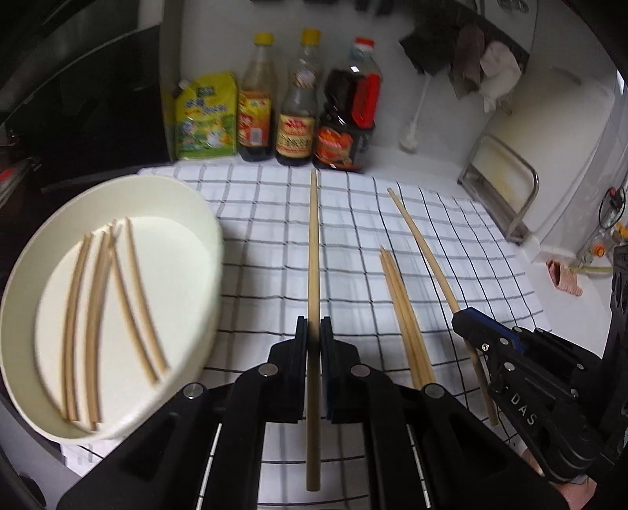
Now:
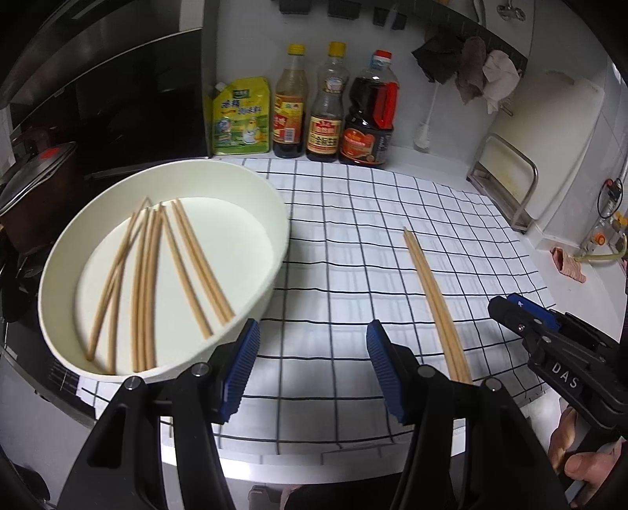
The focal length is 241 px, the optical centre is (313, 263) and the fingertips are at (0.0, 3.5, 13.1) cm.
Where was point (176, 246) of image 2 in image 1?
[119, 276]
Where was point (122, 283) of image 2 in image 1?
[75, 317]
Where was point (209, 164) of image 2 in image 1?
[152, 182]
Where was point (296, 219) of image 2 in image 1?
[252, 239]
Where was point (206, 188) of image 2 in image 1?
[151, 208]
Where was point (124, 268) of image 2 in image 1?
[76, 299]
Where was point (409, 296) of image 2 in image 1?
[379, 332]
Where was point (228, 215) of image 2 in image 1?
[173, 238]
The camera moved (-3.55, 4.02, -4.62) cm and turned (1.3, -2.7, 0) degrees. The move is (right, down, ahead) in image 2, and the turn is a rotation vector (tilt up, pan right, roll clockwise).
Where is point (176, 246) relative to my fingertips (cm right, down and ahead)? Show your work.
Same point in image 1: (119, 276)
Lens distortion: too large to triangulate
Depth by eye: about 24.7 cm
Right of the camera: about -16.0 cm
Down from the camera: about -2.0 cm
From the fingertips = (right, down, depth) - fingertips = (-16.0, -2.0, 24.7) - (0.0, 3.5, 13.1) = (-16.0, -5.5, 11.6) cm
Would closing now pinch that exact spot? no
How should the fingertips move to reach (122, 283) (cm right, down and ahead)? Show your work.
Same point in image 1: (75, 317)
Lens distortion: too large to triangulate
Depth by eye: about 20.5 cm
Right of the camera: about -21.2 cm
Down from the camera: about 2.1 cm
From the fingertips = (right, down, depth) - fingertips = (-21.2, 2.1, 20.5) - (0.0, 3.5, 13.1) = (-21.2, -1.4, 7.4) cm
Would closing now pinch that exact spot? no
